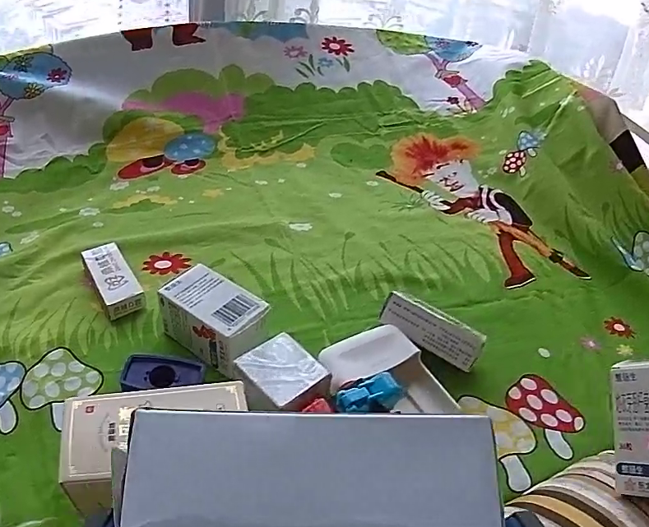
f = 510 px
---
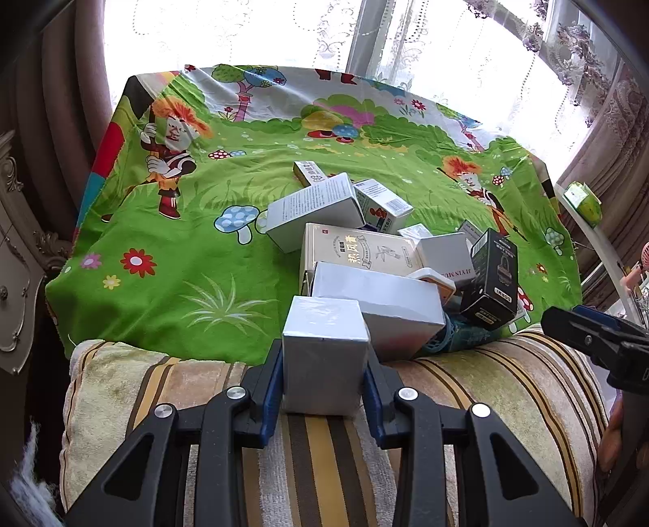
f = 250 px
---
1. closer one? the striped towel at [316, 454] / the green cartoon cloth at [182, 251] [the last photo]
the striped towel
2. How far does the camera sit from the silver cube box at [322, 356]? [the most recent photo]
roughly 93 mm
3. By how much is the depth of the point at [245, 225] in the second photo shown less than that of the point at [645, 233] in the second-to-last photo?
238 mm
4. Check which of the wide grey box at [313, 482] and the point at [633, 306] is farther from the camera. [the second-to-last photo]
the point at [633, 306]
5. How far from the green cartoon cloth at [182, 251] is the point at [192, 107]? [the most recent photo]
roughly 315 mm
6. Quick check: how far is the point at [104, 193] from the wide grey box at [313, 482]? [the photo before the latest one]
roughly 465 mm
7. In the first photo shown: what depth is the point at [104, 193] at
roughly 488 mm
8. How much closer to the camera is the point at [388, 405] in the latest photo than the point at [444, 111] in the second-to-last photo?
574 mm
